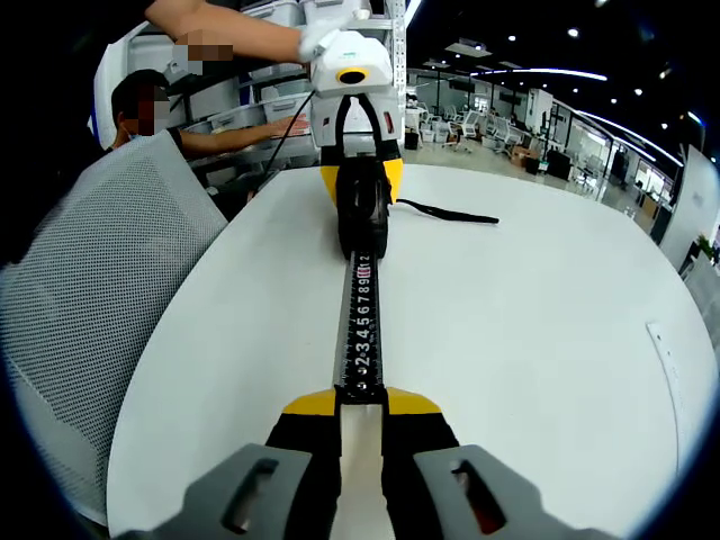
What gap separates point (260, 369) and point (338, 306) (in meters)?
0.077

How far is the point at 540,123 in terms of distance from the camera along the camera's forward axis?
3218 millimetres

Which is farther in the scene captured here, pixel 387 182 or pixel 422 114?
pixel 422 114

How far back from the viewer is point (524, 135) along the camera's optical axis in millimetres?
3214

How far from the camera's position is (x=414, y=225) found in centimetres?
27.4

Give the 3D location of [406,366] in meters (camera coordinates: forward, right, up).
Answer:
(0.146, 0.028, -0.057)

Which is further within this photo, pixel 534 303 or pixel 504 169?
pixel 504 169

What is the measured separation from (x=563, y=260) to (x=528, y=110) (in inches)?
241.74

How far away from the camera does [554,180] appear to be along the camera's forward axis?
2.982m

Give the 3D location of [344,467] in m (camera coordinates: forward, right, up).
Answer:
(0.099, -0.010, -0.102)

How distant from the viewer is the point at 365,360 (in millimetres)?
134

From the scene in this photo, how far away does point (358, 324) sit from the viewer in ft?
0.504

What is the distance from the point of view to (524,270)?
0.211 m

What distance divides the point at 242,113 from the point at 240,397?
135.8 centimetres

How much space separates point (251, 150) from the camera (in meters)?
0.916

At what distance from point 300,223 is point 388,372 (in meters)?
0.215

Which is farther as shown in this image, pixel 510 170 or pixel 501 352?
pixel 510 170

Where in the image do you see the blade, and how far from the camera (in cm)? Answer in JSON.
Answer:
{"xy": [361, 316], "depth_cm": 15.9}
